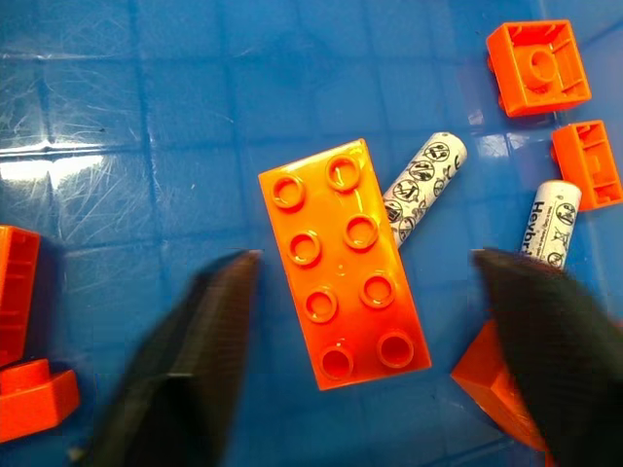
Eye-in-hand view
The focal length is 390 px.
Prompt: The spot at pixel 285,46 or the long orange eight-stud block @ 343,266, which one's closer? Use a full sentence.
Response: Comparing how far the long orange eight-stud block @ 343,266 and the spot at pixel 285,46 are from the camera, the nearer is the long orange eight-stud block @ 343,266.

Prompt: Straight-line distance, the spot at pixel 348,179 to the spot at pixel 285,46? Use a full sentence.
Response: The estimated distance from the spot at pixel 285,46 to the spot at pixel 348,179 is 2.3 in.

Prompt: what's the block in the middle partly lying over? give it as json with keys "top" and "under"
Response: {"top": "block in the middle", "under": "white cylinder with black printed symbols"}

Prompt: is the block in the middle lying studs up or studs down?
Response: studs up

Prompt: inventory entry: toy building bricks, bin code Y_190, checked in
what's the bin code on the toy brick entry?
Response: Y_190

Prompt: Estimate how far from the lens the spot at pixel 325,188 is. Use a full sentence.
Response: The spot at pixel 325,188 sits 4.1 in from the camera.

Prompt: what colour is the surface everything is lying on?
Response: the surface is blue.

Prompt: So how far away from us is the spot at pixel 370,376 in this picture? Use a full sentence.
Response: The z-distance from the camera to the spot at pixel 370,376 is 4.0 in.

